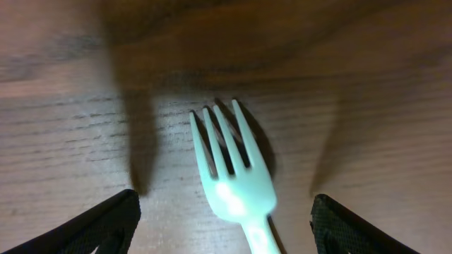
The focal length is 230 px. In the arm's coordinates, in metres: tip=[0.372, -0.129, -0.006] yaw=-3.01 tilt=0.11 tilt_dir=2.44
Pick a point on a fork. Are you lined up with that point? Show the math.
Fork: at (241, 195)
Going straight down, the gripper lands at: (223, 209)
Offset right in the picture ≈ 0.007 m
Offset up in the picture ≈ 0.013 m
Picture right, in the arm's axes = (cos(yaw), sin(yaw)) = (cos(-3.01), sin(-3.01)) = (-0.991, -0.131)
Picture up, in the arm's axes = (-sin(yaw), cos(yaw)) = (0.131, -0.991)
Move = offset right × picture right + offset up × picture up = 0.007 × (-0.991, -0.131) + 0.013 × (0.131, -0.991) = (-0.005, -0.014) m
Goal = tip + move = (0.372, -0.129) + (-0.005, -0.014) = (0.367, -0.143) m
Length of the move = √((-0.005)² + (-0.014)²) = 0.015 m
Lined up (within 0.02 m)? 0.015 < 0.02, so yes
